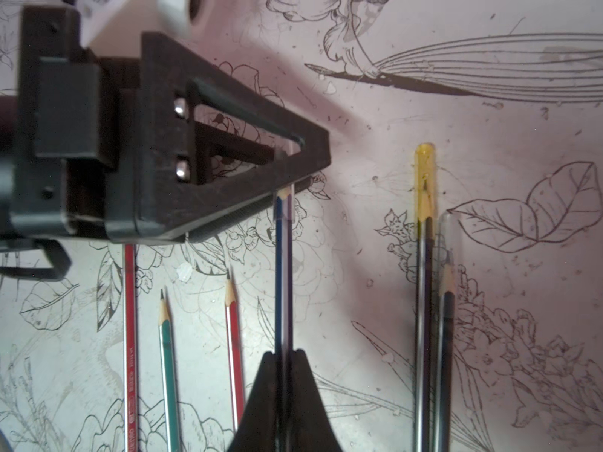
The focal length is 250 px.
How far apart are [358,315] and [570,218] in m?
0.110

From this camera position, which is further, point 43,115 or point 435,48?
point 435,48

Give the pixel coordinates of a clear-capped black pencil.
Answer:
(445, 352)

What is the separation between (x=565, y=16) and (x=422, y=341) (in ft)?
0.568

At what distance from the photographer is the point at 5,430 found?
17.6 cm

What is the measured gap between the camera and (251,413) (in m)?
0.067

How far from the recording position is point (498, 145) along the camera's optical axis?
141mm

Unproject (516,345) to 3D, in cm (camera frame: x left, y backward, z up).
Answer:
(-10.2, -13.2, -5.3)

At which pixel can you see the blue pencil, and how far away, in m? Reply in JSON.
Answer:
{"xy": [283, 274], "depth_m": 0.097}

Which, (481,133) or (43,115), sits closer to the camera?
(43,115)

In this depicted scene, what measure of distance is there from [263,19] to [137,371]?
238mm

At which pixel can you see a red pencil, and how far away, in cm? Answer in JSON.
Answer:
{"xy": [130, 333], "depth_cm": 16.1}

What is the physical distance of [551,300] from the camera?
131 mm

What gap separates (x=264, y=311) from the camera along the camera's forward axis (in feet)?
0.500

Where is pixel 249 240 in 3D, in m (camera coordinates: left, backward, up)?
(0.034, -0.158, -0.009)

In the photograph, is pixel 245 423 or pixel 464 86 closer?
pixel 245 423

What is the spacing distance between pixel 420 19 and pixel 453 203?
0.104 meters

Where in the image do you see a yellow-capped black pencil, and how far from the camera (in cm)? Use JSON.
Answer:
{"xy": [423, 313], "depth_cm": 13.5}

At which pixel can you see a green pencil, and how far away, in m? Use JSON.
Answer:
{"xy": [167, 371], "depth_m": 0.154}

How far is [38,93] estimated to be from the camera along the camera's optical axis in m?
0.069

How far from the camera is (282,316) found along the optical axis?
0.304 ft

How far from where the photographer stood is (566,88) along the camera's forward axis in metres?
0.138
